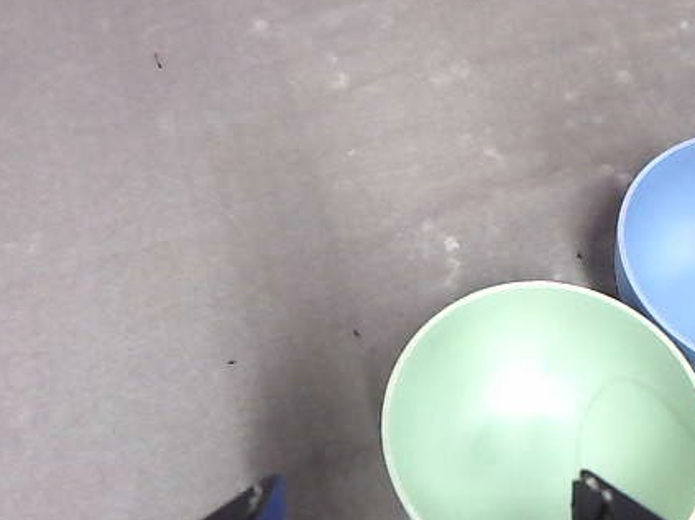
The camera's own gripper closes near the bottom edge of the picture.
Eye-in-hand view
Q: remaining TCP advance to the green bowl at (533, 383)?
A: approx. 26.0cm
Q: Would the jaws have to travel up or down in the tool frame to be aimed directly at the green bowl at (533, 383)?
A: down
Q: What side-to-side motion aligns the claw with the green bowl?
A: right: 5.7cm
